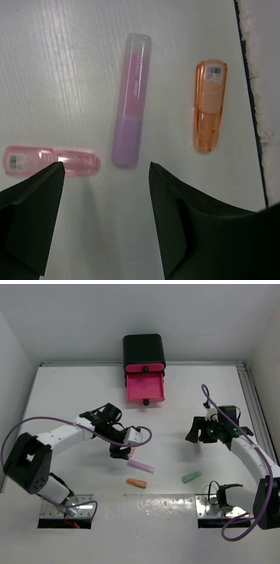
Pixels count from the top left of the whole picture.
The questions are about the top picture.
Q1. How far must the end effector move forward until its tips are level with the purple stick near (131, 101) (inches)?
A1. Around 3.0 in.

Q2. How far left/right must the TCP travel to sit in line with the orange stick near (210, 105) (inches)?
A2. Right by 3.7 in.

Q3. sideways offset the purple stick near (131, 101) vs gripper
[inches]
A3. Right by 0.9 in.

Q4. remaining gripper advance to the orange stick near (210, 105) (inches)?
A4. Around 3.0 in.

